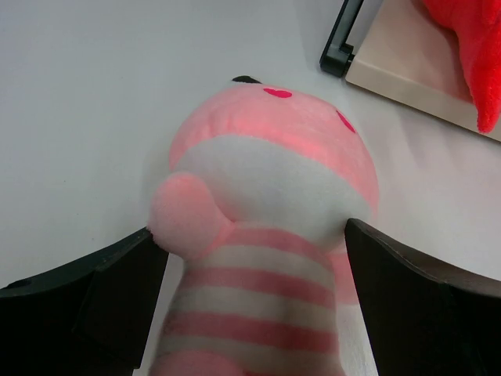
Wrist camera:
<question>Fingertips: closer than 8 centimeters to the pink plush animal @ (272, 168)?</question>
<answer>yes</answer>
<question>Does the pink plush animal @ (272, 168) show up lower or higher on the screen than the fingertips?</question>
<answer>higher</answer>
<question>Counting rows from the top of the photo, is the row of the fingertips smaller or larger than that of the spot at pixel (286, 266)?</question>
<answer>smaller</answer>
